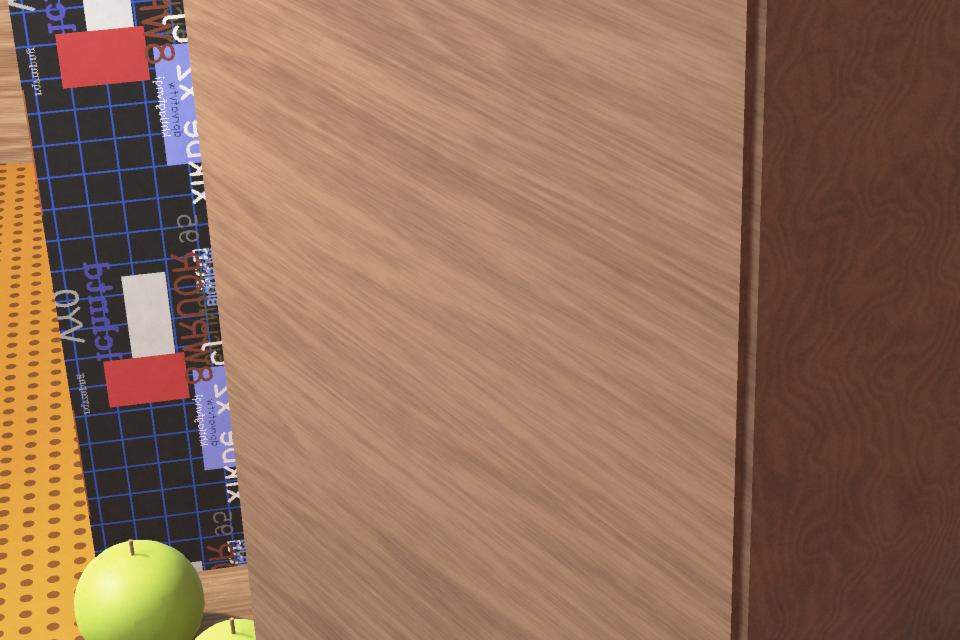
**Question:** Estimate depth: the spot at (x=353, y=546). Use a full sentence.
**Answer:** In this image, the depth of the spot at (x=353, y=546) is roughly 96.4 cm.

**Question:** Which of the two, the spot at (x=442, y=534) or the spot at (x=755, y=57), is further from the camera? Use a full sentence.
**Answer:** Seen from the camera, of the spot at (x=442, y=534) and the spot at (x=755, y=57) the further one is the spot at (x=442, y=534).

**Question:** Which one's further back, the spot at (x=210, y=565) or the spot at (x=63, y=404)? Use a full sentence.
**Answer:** In this photo, of the spot at (x=210, y=565) and the spot at (x=63, y=404), the more distant one is the spot at (x=63, y=404).

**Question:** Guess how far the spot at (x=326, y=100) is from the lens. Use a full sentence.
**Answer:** The spot at (x=326, y=100) appears at a camera distance of 84.7 cm.

